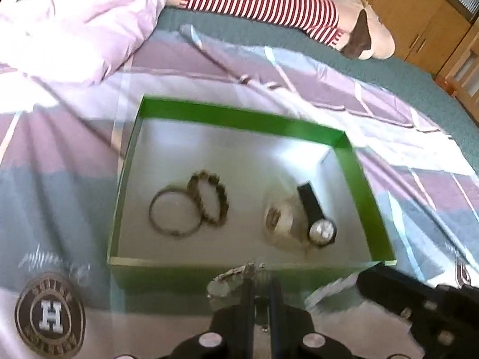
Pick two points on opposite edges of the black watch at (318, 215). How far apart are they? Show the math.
Actual span ≈ 6.5 cm
Opposite edges: (313, 190), (325, 246)
Apparent span = sqrt((325 - 313)^2 + (246 - 190)^2) = 57 px
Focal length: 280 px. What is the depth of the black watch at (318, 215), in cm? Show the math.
Depth = focal length * actual span / apparent span = 280 * 6.5 / 57 = 31.9 cm
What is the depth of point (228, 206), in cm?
32.1
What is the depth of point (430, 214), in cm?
44.9
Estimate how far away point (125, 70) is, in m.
0.416
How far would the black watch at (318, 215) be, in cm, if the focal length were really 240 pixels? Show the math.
Depth = focal length * actual span / apparent span = 240 * 6.5 / 57 = 27.4 cm
